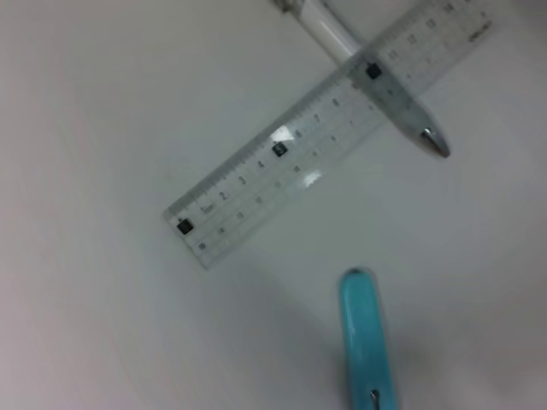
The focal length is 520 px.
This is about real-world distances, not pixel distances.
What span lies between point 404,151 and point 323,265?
0.06 metres

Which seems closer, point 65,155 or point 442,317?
point 65,155

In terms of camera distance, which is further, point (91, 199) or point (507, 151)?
point (507, 151)

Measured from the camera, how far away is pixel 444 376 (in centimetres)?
22.4

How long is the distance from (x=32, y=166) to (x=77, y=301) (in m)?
0.05

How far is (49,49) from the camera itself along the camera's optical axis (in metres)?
0.20

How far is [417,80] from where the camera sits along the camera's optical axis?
213mm

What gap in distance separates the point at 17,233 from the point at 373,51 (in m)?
0.16

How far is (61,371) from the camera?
0.655 ft

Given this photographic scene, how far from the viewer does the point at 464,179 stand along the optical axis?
0.744 ft

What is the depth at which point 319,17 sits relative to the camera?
0.686 feet

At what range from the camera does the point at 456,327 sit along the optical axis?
0.23m

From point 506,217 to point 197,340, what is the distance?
14.3 cm

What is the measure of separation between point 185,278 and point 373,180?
88 millimetres

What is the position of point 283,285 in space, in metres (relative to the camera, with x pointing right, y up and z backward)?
(0.002, -0.033, -0.213)

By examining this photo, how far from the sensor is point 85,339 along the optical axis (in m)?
0.20

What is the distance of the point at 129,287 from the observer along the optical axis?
0.20 m

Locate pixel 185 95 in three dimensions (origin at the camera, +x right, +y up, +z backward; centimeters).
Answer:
(-3.8, 4.5, -20.8)

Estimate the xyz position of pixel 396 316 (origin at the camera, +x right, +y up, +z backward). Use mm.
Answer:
(50, -47, -221)

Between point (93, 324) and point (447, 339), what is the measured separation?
5.76 inches
